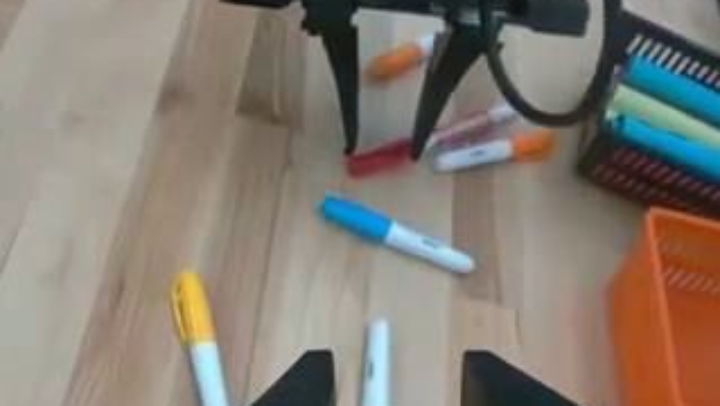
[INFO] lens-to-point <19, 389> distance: 30.2 centimetres
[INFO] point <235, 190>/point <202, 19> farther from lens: Point <202, 19>
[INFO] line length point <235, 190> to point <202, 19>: 12.4 centimetres
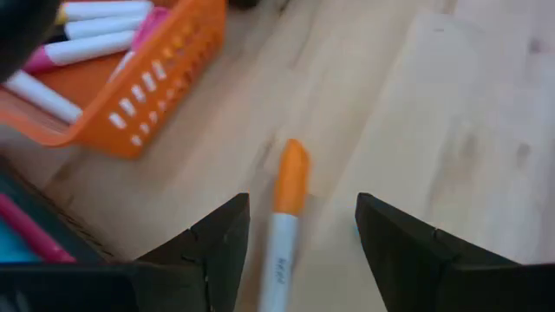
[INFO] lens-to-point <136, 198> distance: 14.3 centimetres
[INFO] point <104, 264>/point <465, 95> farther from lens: Point <465, 95>
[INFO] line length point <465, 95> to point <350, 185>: 8.8 centimetres
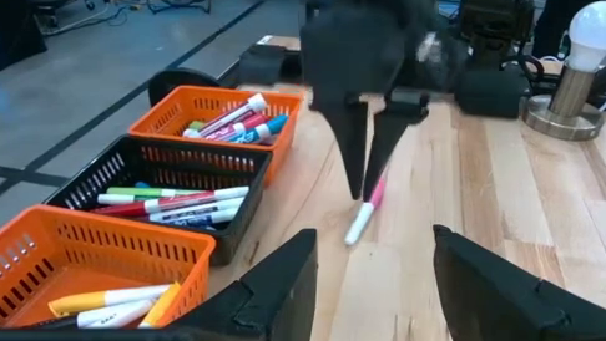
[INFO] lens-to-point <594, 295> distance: 29.1 centimetres
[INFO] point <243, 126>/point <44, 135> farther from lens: Point <44, 135>
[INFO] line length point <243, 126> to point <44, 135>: 215.6 centimetres
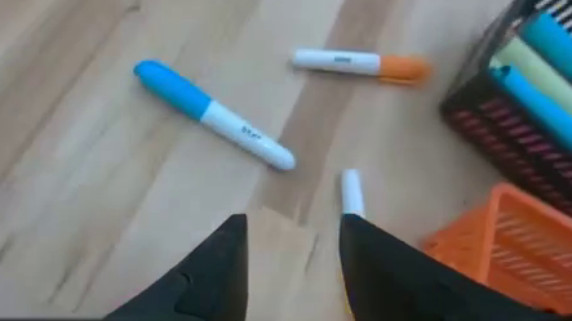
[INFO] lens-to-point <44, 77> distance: 18.1 centimetres
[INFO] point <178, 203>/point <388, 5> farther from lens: Point <388, 5>
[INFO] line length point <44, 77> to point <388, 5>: 20.5 centimetres
